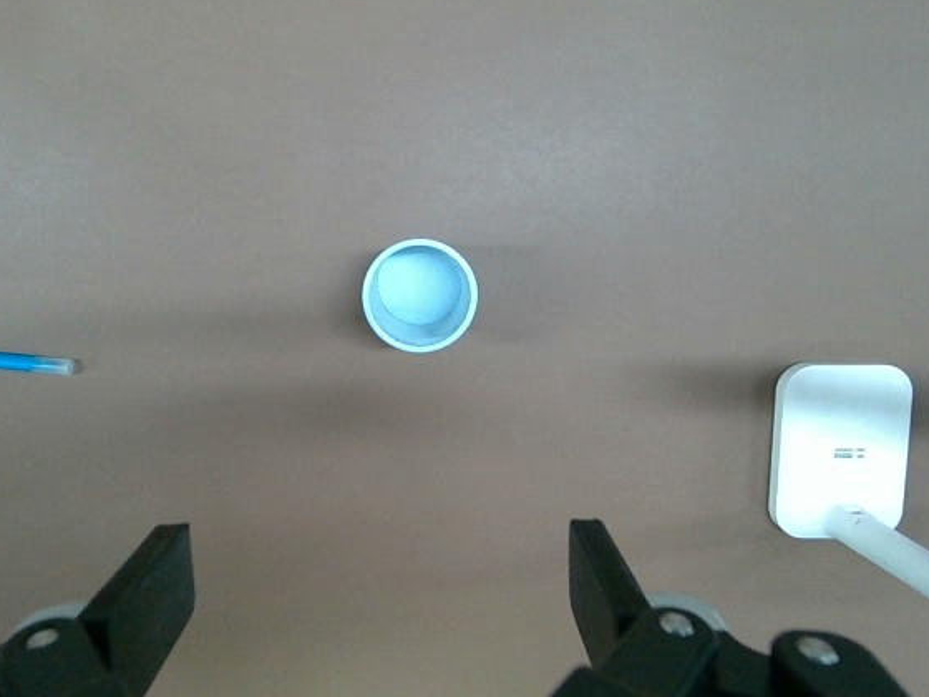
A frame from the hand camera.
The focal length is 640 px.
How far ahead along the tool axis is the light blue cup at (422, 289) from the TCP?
0.431 m
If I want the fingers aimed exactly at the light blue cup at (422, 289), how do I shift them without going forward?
Right: 0.013 m, up: 0.021 m
